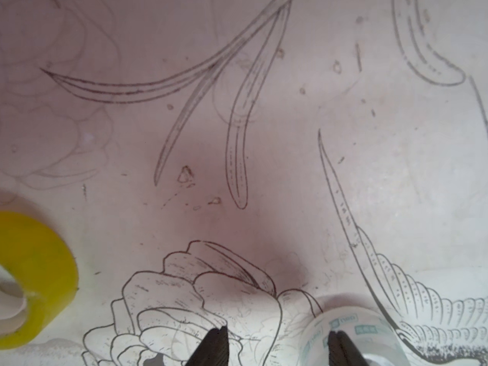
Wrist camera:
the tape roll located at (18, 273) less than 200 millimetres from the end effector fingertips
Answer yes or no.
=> yes
